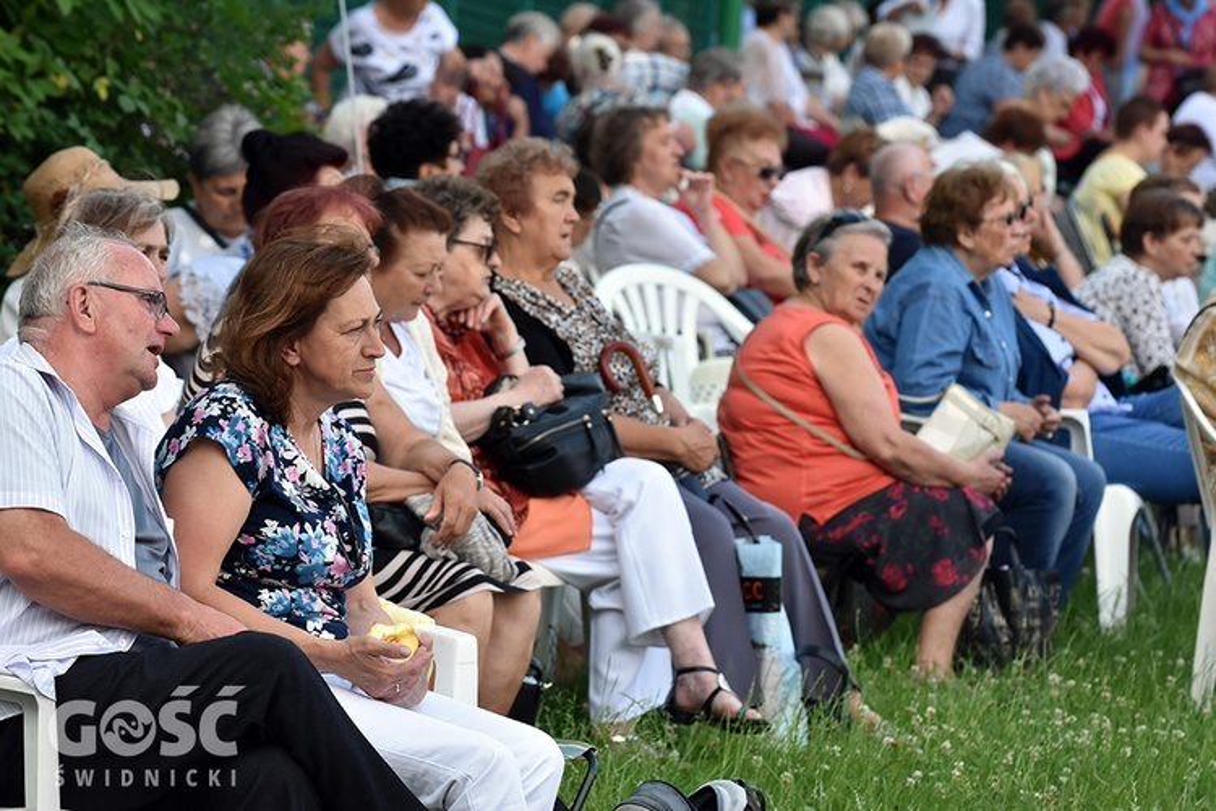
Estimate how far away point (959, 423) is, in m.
12.492
